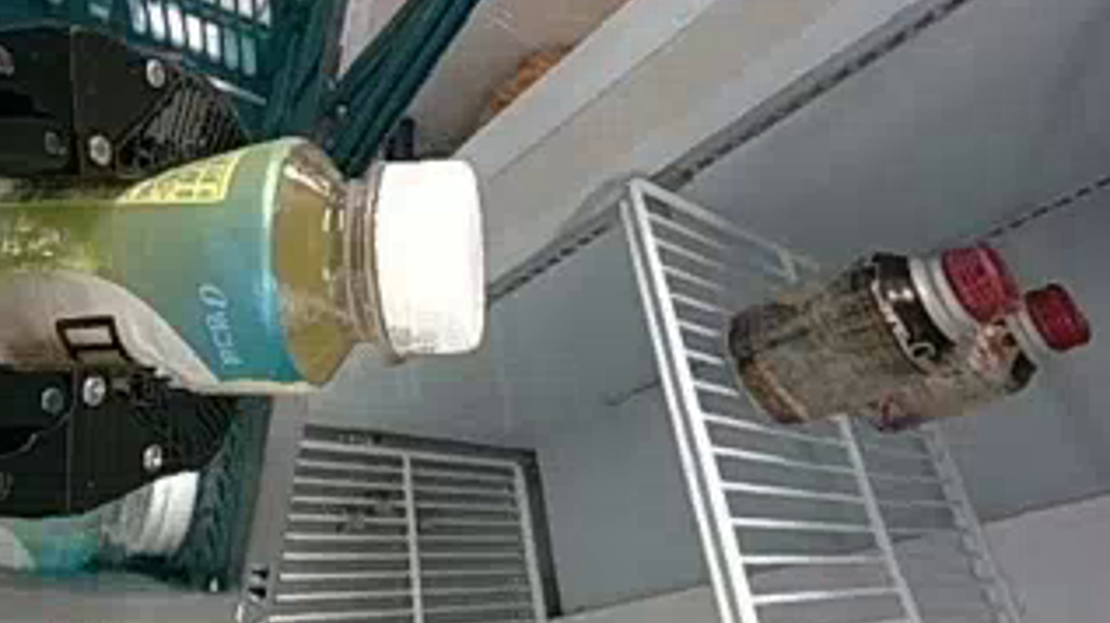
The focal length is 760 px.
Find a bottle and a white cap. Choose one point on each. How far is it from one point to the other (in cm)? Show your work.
Bottle: pixel (225, 271), depth ~ 13.6 cm
White cap: pixel (428, 215), depth ~ 14.1 cm
Gap in the image plane ~ 3.7 cm
Depth gap = 14.1 - 13.6 = 0.5 cm
Total distance = sqrt(gap in the image plane**2 + depth gap**2) = sqrt(3.7**2 + 0.5**2) = 3.7 cm
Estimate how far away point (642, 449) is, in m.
0.785
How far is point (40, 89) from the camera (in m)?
0.127
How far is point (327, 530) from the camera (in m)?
0.722
